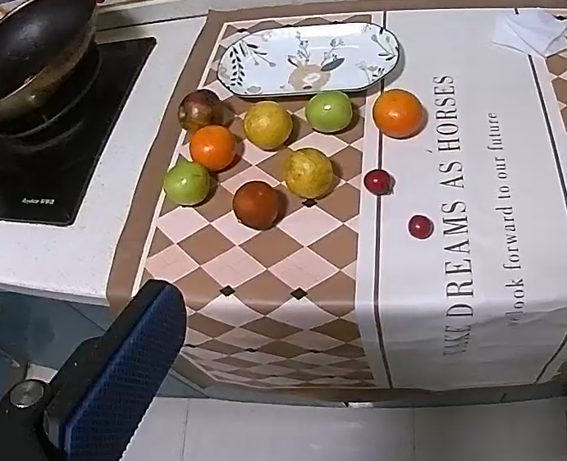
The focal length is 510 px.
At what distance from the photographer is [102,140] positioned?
29.75 inches

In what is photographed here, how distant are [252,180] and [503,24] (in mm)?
472

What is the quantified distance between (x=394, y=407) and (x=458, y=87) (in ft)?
2.756

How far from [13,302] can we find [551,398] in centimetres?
118.8

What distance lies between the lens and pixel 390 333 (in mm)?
561

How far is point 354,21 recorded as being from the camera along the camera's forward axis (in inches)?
30.74

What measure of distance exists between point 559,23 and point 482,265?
0.461 meters

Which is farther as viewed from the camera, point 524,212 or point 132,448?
point 132,448

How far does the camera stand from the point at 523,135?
59.0 cm

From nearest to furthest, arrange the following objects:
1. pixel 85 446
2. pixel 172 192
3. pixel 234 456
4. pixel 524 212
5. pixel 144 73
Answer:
pixel 85 446 → pixel 524 212 → pixel 172 192 → pixel 144 73 → pixel 234 456

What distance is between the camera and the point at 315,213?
1.978 ft

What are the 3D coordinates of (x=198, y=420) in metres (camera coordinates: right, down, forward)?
(-0.241, 0.507, 1.283)

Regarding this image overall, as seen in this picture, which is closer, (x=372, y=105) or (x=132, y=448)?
(x=372, y=105)

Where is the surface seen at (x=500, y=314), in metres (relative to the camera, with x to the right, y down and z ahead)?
(0.224, 0.096, 0.502)

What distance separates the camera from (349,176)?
2.029 feet

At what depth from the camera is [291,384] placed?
77.0cm

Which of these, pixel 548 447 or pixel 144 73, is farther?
pixel 548 447

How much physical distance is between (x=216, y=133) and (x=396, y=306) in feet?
1.038

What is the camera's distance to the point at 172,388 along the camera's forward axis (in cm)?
113.1

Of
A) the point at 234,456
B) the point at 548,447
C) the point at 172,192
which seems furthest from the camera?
the point at 234,456

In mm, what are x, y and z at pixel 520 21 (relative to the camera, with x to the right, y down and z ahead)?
(368, -326, 687)

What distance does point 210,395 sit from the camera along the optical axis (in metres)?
1.224

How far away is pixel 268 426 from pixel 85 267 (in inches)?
30.49
